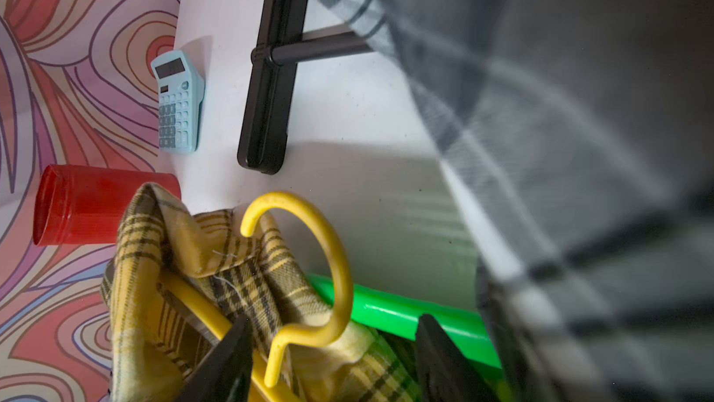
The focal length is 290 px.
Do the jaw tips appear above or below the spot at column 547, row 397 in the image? Above.
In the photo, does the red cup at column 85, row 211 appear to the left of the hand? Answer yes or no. Yes.
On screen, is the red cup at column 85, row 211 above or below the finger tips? Above.
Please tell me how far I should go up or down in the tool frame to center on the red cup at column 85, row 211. 13.0 centimeters down.
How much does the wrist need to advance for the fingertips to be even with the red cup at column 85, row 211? 24.6 centimeters forward.
